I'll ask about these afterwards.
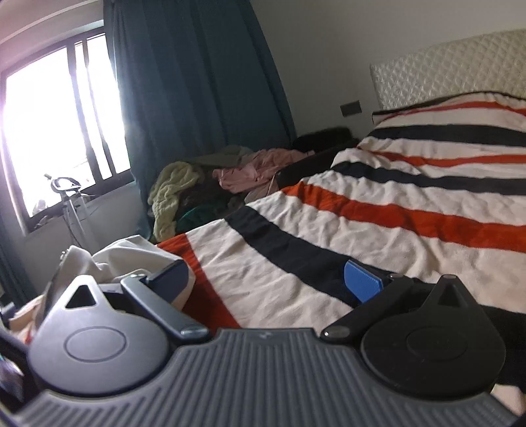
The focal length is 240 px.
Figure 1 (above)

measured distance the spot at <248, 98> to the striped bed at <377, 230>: 176.0 centimeters
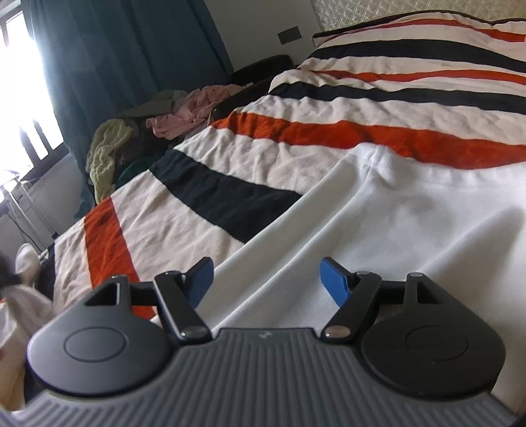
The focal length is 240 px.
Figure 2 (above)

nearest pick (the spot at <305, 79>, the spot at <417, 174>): The spot at <417, 174>
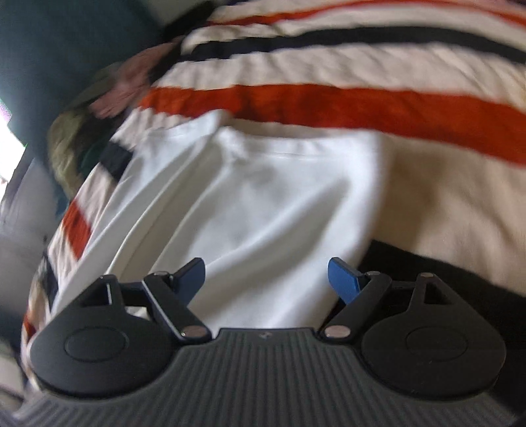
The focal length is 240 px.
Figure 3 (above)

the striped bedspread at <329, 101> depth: 29.1 centimeters
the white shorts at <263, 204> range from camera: 25.1 centimeters
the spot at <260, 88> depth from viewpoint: 38.0 centimeters
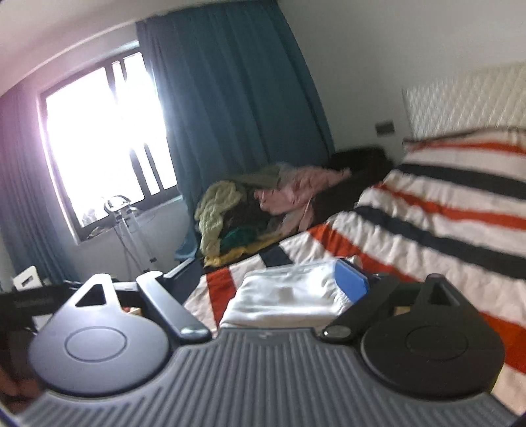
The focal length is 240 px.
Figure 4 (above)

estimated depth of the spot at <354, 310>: 6.8 centimeters
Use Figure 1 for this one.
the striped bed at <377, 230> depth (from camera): 42.1 centimeters
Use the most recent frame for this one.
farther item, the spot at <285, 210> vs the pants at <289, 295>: The spot at <285, 210>
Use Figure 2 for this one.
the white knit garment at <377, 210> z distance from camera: 19.6 centimeters
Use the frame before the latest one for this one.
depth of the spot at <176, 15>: 133.9 centimeters
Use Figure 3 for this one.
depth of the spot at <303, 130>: 28.8 centimeters
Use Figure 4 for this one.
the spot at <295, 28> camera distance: 184.8 centimeters
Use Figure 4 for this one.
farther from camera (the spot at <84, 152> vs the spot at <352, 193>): The spot at <84, 152>
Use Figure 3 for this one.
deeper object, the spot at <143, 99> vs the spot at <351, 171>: The spot at <143, 99>
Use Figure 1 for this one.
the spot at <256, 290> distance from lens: 35.9 centimeters
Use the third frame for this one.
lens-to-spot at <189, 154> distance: 33.3 centimeters
